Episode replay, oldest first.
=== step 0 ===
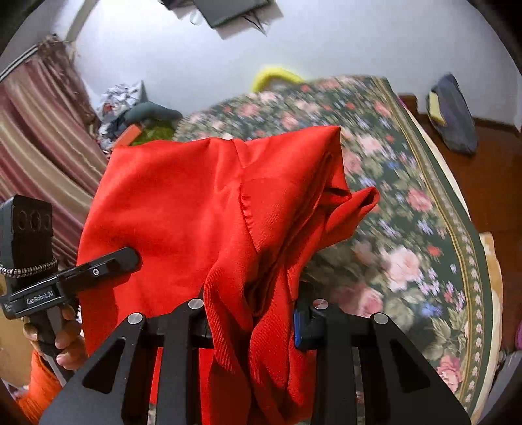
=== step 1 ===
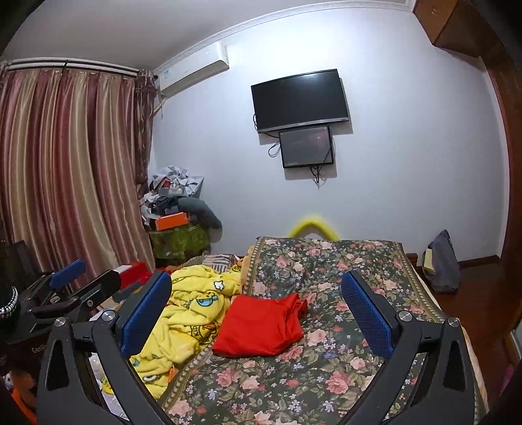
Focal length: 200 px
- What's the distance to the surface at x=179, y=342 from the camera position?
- 455 mm
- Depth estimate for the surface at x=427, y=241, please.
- 1195 mm
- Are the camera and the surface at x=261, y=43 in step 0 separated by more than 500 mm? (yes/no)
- Yes
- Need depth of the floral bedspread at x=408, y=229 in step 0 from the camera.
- 228 mm
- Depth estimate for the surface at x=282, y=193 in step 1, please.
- 1625 mm
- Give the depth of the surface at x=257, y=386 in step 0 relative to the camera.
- 63 mm
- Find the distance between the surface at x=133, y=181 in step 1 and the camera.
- 1736 mm
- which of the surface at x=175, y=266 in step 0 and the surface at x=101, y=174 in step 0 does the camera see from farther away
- The surface at x=101, y=174 in step 0
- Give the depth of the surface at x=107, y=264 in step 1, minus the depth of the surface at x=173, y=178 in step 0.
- 1218 mm
